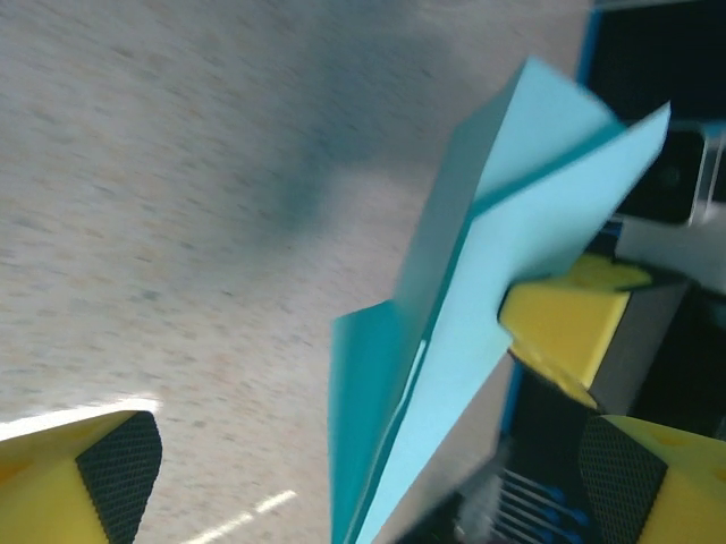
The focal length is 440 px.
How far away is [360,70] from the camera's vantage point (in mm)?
261

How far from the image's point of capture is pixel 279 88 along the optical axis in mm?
217

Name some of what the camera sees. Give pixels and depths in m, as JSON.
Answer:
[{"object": "paper plane", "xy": [499, 261], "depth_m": 0.148}]

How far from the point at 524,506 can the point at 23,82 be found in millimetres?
812

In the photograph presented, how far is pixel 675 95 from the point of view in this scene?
617mm

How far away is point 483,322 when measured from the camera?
0.503 ft

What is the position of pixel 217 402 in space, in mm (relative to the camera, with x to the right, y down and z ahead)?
(-75, 67, 225)

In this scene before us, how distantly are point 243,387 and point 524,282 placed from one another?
6.20 inches

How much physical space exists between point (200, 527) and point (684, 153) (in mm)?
290

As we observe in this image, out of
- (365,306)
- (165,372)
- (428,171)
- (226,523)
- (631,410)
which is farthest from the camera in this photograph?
(428,171)

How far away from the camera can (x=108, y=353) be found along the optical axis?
0.575 feet

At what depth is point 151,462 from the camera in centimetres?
9.0

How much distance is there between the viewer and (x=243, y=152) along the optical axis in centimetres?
20.7

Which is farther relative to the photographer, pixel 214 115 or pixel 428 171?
pixel 428 171

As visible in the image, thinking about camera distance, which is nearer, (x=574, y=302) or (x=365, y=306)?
(x=574, y=302)

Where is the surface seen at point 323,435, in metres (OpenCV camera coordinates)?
(-0.027, 0.115, 0.308)

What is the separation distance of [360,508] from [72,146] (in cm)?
15.7

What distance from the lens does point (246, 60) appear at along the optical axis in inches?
7.82
